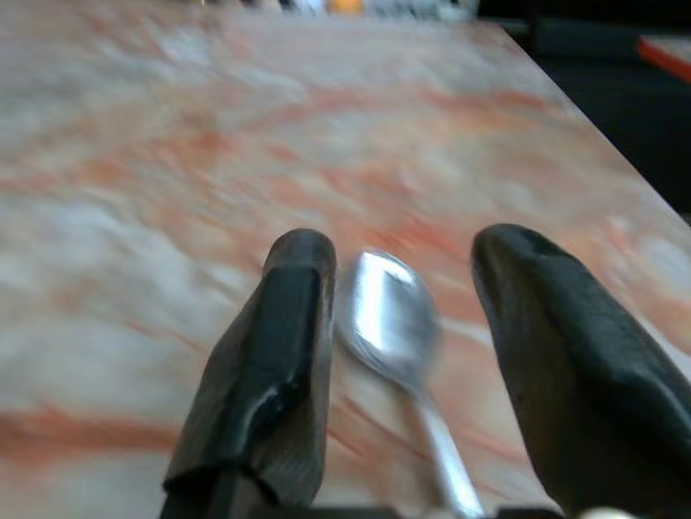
The camera is separated from the silver spoon near (391,316) by 15.8 cm.
Comparing pixel (310,163) with pixel (30,360), the object at greater depth is pixel (310,163).
The camera sees pixel (71,386) at a depth of 15.1 cm.
The camera is separated from pixel (319,431) by 6.7 cm.
Of pixel (211,175) and pixel (587,143), the camera is farther from pixel (587,143).
The depth at pixel (136,406) is 14.7 cm.
